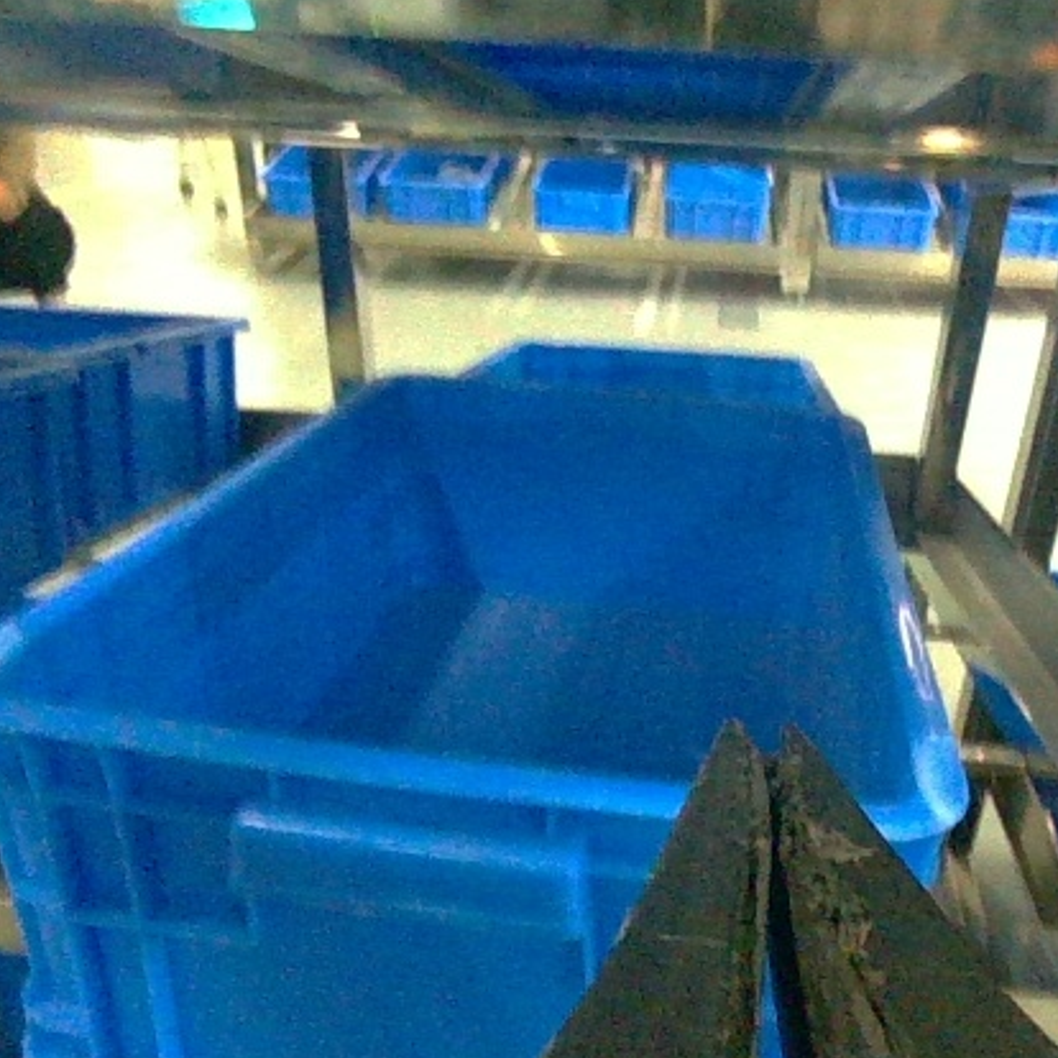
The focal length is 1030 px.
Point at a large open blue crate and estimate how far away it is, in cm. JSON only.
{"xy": [466, 629], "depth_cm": 70.6}
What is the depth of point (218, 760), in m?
0.299
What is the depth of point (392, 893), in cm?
30.4
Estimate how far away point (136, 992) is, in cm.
35.7
